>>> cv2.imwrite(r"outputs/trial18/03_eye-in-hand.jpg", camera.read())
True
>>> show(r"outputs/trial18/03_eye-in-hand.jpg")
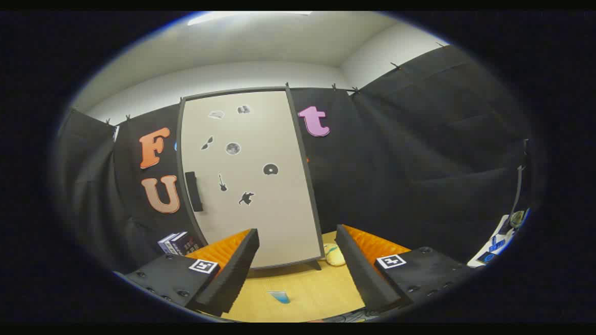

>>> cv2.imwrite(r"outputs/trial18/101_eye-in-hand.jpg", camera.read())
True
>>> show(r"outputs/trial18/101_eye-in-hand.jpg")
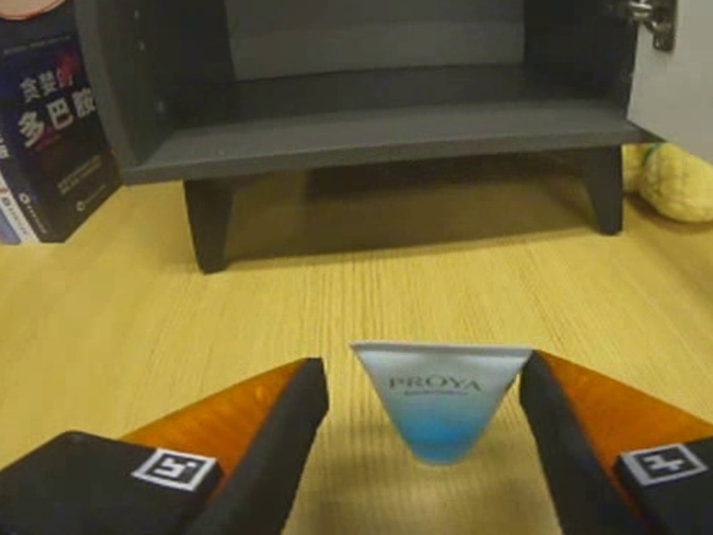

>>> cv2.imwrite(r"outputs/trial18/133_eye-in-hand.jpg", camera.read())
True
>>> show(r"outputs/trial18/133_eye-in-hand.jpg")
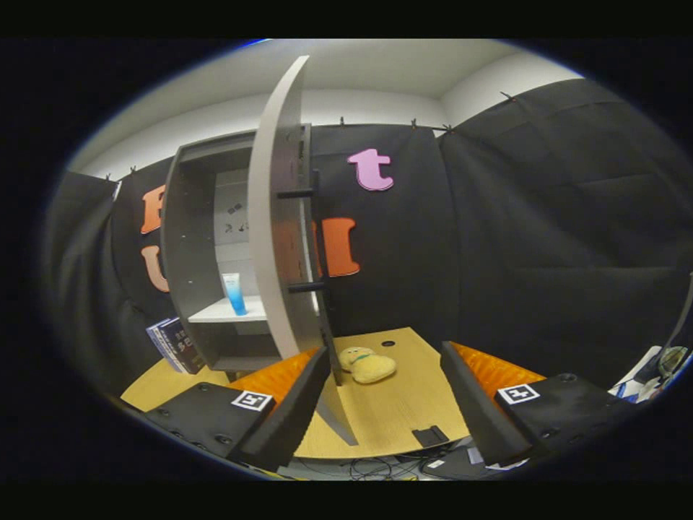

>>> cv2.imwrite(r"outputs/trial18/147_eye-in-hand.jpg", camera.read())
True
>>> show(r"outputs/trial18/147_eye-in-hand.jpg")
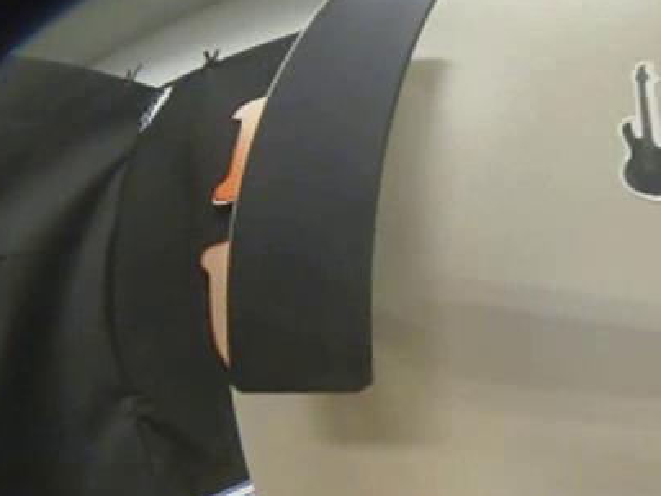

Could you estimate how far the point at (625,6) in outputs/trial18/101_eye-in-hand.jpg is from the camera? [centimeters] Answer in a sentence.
The camera is 29.3 cm from the point at (625,6) in outputs/trial18/101_eye-in-hand.jpg.
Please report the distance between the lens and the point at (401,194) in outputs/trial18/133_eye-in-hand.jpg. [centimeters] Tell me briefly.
112.3 cm, roughly.
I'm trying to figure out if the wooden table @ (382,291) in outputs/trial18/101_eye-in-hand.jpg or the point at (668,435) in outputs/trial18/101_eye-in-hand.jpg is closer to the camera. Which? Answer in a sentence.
The point at (668,435) in outputs/trial18/101_eye-in-hand.jpg is nearer the lens.
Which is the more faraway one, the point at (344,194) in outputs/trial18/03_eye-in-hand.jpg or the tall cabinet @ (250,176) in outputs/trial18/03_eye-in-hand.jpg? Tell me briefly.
The point at (344,194) in outputs/trial18/03_eye-in-hand.jpg, by depth.
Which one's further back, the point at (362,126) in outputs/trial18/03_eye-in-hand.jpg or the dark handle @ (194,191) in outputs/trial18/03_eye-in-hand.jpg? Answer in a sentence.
The point at (362,126) in outputs/trial18/03_eye-in-hand.jpg is further away.
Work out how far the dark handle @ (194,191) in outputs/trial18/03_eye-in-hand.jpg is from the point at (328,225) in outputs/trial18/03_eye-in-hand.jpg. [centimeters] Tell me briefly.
Around 94.0 cm.
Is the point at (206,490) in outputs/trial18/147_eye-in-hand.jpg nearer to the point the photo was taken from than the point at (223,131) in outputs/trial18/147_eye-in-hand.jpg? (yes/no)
Yes.
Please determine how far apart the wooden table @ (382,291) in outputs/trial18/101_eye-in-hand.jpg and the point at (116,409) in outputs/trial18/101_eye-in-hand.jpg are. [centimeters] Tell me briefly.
Just about 22.3 cm.
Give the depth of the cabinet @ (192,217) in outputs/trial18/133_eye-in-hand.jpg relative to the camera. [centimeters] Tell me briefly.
Estimated at 63.0 cm.
